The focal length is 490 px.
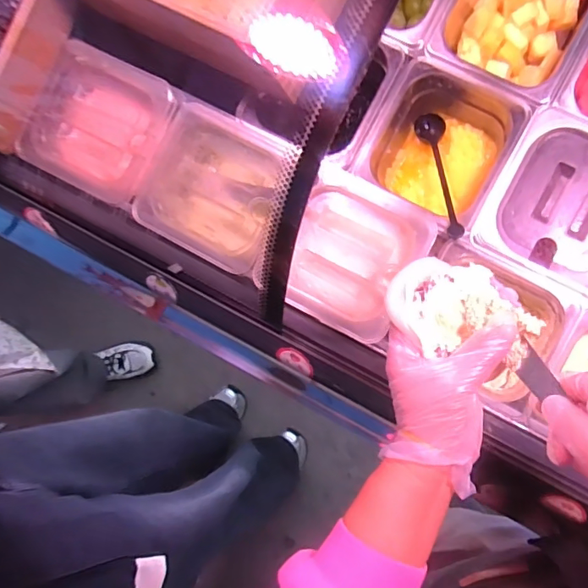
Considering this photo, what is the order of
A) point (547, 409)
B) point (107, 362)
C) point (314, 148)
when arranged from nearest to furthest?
point (547, 409) → point (314, 148) → point (107, 362)

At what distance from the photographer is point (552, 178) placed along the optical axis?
1.691 ft

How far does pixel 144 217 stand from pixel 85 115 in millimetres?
178

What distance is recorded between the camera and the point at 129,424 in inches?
40.33

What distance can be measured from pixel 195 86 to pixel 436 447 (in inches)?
28.79

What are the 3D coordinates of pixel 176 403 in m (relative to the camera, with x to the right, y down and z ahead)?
(-0.349, 0.356, 1.611)

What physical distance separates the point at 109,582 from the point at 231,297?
373 millimetres

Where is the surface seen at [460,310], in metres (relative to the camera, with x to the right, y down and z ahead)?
(0.131, 0.014, 0.360)

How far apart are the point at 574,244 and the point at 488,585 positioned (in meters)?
0.370

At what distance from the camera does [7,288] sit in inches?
77.13

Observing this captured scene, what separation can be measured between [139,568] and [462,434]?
0.503m

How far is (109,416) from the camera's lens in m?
0.982

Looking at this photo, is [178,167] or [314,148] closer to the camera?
[314,148]

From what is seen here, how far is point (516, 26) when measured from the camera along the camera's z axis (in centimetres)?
58.3

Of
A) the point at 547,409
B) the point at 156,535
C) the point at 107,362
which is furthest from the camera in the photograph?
the point at 107,362

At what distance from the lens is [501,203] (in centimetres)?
52.8

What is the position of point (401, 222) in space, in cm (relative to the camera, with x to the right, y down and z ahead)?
(12.6, -7.8, 54.8)

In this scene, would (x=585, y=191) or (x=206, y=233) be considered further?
(x=206, y=233)

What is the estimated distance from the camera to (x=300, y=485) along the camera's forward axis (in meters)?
1.436

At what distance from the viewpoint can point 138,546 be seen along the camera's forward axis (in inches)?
25.55

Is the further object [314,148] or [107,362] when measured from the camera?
[107,362]

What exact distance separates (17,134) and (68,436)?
45.7 cm

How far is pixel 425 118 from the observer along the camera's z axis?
0.639 meters
